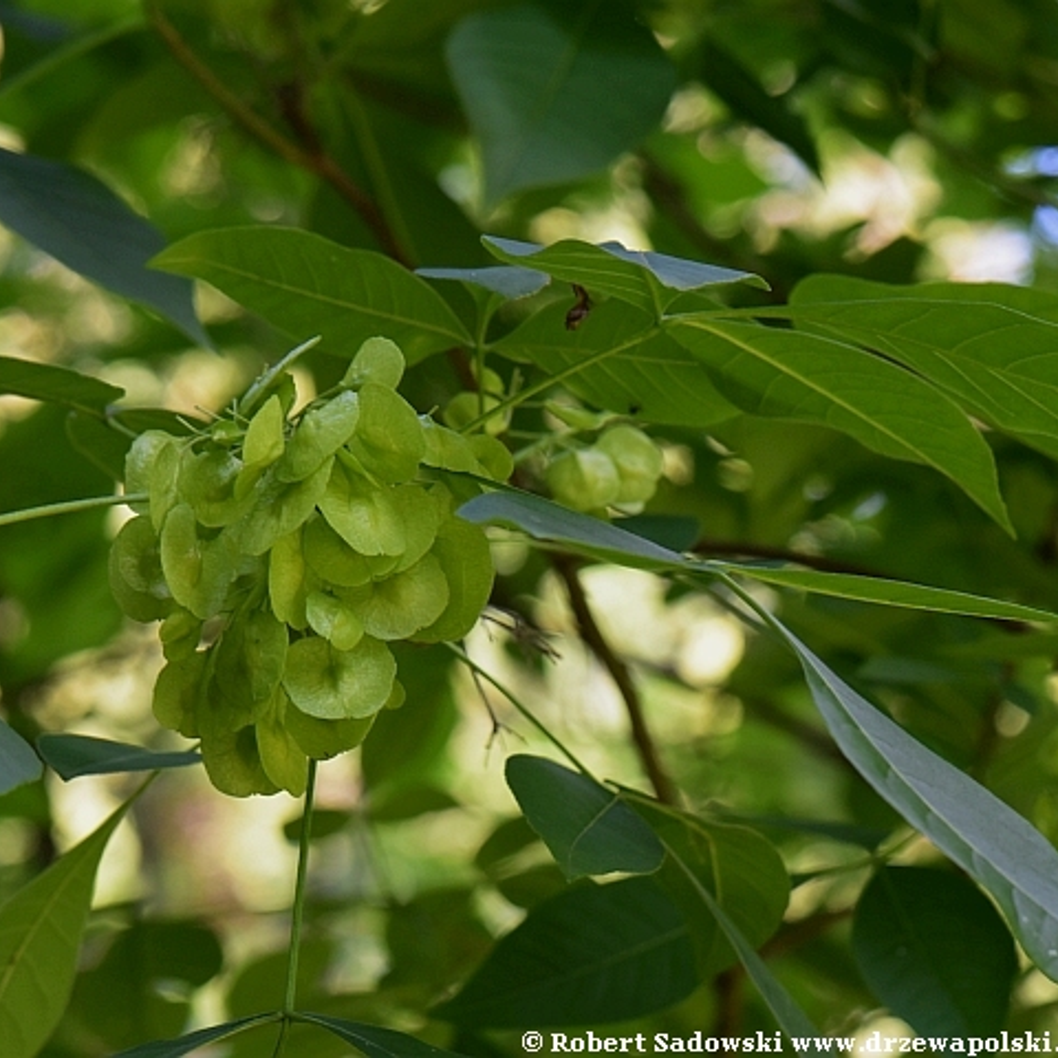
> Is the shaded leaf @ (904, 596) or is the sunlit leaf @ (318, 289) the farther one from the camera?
sunlit leaf
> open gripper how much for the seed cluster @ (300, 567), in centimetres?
6.0
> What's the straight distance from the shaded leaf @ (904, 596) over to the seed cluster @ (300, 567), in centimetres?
9.4
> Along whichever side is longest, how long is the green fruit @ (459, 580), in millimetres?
19
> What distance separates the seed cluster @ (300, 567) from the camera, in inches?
15.0
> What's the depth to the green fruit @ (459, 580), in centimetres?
39.0
